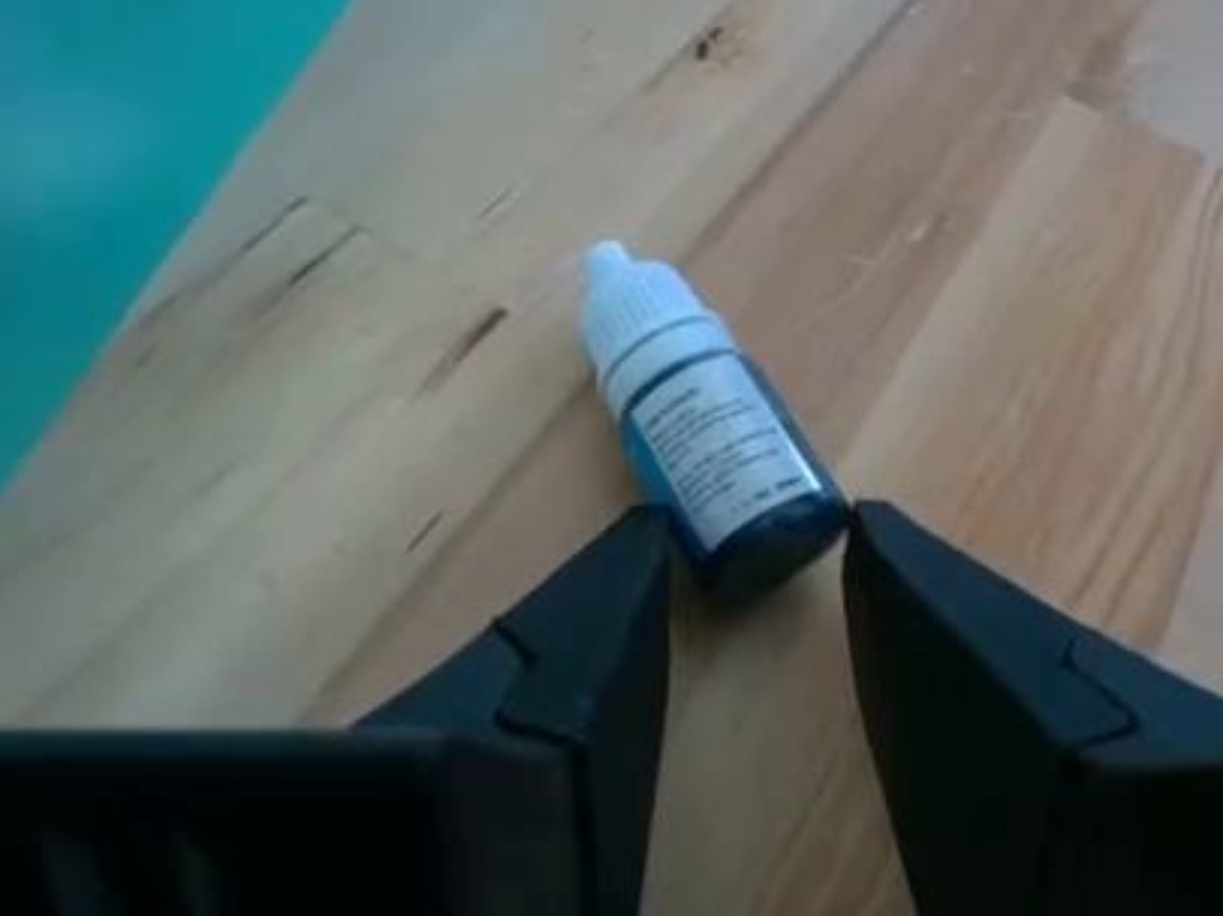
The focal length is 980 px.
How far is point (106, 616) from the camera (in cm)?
10.6
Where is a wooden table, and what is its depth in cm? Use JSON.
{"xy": [1152, 284], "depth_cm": 15.1}
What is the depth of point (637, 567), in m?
0.087
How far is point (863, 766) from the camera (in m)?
0.104
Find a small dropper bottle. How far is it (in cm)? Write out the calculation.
Pixel: (706, 429)
Opposite edges: (628, 454), (755, 369)
Size in pixels = sqrt((755 - 628)**2 + (454 - 369)**2) = 153 px
Real size ~ 1.8 cm
Distance from the camera = focal length * real size / size in pixels = 980 * 1.8 / 153 = 11.5 cm
